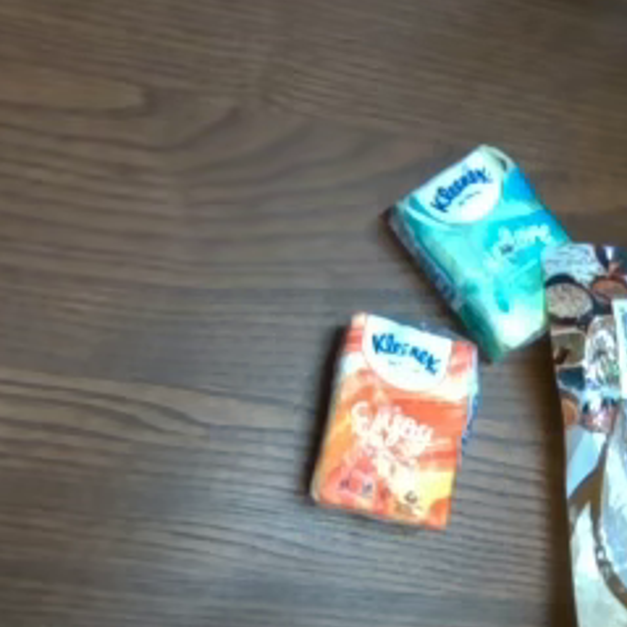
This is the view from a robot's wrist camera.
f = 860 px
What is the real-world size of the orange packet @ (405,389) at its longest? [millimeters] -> It's about 72 mm long.
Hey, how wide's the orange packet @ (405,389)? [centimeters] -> Looks like 5.1 cm.
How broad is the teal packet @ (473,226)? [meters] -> Best guess: 0.055 m.
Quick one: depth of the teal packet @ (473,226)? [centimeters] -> About 33.8 cm.
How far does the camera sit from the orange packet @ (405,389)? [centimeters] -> Somewhere near 32.0 cm.
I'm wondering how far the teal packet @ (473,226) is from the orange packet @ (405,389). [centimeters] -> Approximately 7.3 cm.
